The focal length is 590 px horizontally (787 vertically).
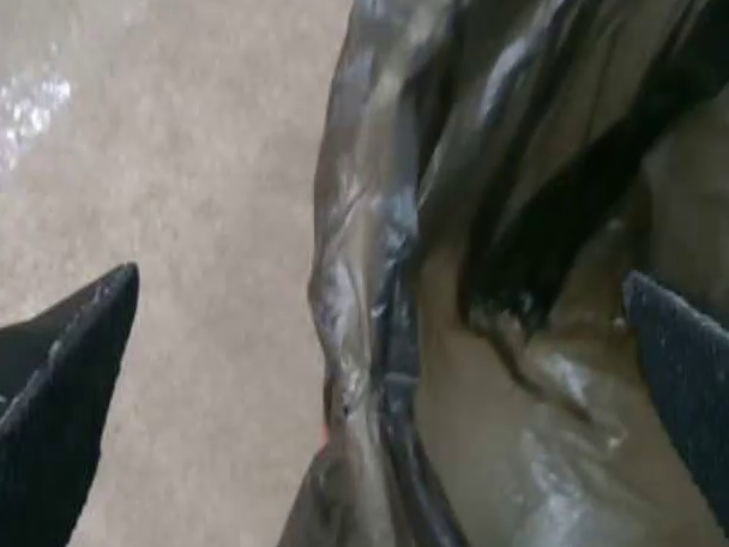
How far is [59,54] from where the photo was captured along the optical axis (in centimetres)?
43.3

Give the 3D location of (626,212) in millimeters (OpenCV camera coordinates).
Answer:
(130, -22, 308)

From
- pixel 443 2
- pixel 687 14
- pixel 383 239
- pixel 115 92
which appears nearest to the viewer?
pixel 383 239

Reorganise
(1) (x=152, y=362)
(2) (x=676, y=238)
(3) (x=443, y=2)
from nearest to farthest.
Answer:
(3) (x=443, y=2) → (2) (x=676, y=238) → (1) (x=152, y=362)

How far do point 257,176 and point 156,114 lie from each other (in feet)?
0.280

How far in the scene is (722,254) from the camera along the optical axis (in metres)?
0.288

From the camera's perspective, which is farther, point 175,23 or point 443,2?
point 175,23

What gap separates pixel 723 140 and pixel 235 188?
0.289m

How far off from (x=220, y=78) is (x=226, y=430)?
0.695 ft

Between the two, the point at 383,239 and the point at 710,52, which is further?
the point at 710,52

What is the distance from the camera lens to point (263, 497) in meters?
0.345

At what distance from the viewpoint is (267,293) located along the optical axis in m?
0.395

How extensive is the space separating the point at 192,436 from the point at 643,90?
0.890ft

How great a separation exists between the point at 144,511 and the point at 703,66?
317mm

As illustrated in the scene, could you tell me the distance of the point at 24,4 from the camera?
1.464 ft

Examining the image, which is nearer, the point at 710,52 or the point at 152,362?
the point at 710,52

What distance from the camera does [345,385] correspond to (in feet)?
0.489

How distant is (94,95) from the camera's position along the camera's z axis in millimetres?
425

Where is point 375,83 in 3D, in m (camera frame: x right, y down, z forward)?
(0.003, -0.042, 0.178)

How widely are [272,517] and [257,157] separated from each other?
7.70 inches

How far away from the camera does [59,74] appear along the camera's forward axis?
426mm

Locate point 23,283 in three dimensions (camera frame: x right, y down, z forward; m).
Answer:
(-0.222, 0.005, 0.362)

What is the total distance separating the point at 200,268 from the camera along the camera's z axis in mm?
390
